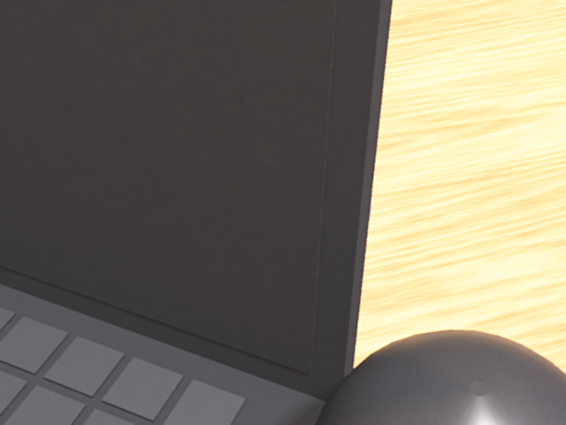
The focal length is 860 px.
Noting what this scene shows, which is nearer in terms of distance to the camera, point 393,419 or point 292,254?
point 393,419

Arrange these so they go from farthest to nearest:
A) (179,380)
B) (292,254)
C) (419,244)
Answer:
(419,244), (179,380), (292,254)

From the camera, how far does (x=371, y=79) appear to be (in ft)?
0.566

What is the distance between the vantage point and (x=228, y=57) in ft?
0.603

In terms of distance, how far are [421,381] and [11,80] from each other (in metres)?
0.125

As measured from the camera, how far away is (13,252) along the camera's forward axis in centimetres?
25.2

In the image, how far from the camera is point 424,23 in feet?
1.331

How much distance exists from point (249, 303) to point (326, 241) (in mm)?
33

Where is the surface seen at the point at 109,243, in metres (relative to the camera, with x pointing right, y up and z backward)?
(-0.047, -0.008, -0.231)

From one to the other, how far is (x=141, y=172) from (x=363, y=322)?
0.091m

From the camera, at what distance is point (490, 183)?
1.032 feet

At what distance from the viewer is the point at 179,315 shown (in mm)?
234

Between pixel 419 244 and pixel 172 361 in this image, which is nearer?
pixel 172 361

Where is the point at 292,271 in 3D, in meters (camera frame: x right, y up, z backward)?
(0.002, -0.014, -0.208)

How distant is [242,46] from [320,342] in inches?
3.11

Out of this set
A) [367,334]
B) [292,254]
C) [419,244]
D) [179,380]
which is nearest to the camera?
[292,254]

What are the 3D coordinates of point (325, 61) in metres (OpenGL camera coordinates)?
(0.009, 0.031, -0.174)

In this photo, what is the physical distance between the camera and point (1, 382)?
0.767 feet

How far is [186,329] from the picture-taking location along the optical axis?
0.236 meters

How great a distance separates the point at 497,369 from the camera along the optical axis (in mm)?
167

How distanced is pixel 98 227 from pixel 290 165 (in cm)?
6.5

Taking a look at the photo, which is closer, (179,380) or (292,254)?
(292,254)

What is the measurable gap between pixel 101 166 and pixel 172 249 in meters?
0.028
